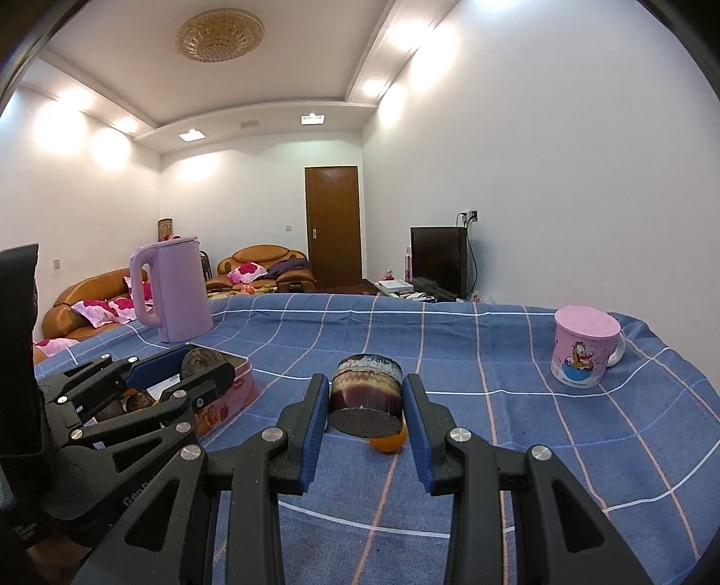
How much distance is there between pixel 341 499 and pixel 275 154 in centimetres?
476.7

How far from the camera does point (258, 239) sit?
4097mm

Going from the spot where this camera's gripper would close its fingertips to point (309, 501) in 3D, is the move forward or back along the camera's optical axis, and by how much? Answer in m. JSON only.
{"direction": "forward", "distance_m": 0.040}

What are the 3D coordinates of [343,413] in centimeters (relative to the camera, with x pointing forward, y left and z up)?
(10.8, 0.8, -4.3)

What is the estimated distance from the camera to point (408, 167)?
2.45m

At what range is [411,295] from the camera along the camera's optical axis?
2.08 m

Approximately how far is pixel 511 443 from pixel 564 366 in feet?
0.53

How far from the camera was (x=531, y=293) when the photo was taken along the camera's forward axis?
118.4cm

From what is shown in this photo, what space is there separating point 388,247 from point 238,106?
9.517ft

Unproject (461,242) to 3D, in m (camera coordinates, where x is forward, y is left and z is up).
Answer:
(1.545, -0.587, 0.404)

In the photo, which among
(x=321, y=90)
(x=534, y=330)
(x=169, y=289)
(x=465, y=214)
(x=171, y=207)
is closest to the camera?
(x=534, y=330)

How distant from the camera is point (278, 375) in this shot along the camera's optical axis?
0.36 metres

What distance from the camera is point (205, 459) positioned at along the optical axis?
63 mm

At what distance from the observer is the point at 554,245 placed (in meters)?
0.99

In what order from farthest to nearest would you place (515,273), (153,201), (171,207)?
1. (171,207)
2. (153,201)
3. (515,273)

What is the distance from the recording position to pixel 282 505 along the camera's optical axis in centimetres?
16.3

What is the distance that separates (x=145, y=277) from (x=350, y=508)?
3.92 m

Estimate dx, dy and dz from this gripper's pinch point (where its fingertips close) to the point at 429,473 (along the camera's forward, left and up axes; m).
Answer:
(-0.063, -0.017, -0.009)

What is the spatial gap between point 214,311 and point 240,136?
14.739 feet

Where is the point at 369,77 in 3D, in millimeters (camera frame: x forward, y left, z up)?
(2346, -71, 2674)

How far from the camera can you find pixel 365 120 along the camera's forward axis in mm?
3566

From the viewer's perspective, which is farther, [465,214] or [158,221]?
[158,221]

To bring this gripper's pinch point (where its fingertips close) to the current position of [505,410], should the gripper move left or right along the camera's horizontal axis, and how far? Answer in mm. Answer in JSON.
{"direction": "right", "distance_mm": 146}

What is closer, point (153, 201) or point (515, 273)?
point (515, 273)

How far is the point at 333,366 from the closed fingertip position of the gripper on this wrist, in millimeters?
262

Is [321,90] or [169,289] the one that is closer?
[169,289]

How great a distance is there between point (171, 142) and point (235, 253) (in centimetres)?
229.1
